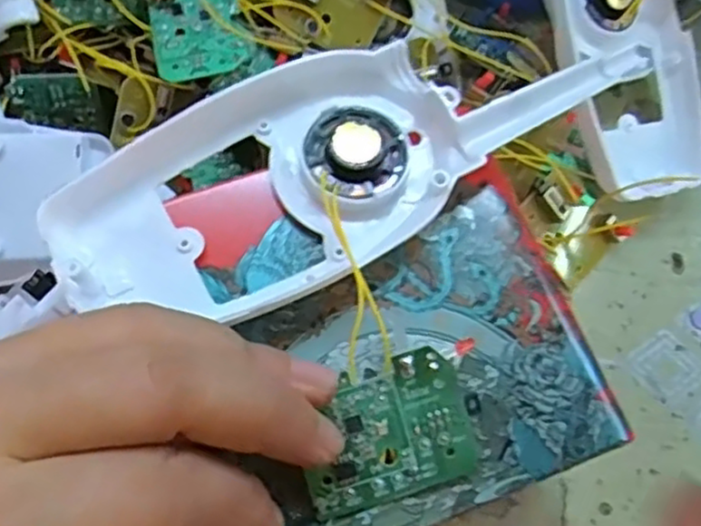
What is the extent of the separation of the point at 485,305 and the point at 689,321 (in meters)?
0.140

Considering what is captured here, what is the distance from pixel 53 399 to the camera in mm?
131

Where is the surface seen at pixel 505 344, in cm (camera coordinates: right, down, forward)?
(4.1, 2.2, 19.2)

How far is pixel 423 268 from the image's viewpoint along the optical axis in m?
0.198

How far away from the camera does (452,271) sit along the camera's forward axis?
198 millimetres

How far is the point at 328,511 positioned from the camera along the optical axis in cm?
17.4

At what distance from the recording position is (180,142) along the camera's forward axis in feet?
0.652

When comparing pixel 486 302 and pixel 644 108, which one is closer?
pixel 486 302

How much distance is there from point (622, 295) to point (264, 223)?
6.65 inches

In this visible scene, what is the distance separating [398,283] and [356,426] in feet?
0.139

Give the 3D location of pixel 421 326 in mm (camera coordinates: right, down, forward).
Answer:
(19, 17, 193)

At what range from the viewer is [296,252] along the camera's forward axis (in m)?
0.198

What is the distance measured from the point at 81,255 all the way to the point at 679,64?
25.5 cm

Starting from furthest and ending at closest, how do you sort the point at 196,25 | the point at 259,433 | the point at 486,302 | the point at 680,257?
the point at 680,257 > the point at 196,25 > the point at 486,302 > the point at 259,433

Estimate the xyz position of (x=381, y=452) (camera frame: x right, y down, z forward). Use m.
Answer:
(0.008, 0.046, 0.175)

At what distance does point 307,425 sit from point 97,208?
88 millimetres

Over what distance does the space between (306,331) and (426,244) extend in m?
0.041

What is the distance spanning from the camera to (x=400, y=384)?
17.4 cm

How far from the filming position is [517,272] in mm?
199

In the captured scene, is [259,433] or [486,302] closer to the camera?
[259,433]

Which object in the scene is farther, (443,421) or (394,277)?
(394,277)

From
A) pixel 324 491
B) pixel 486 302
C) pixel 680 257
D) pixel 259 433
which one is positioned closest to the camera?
pixel 259 433

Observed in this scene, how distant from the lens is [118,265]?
0.192 m
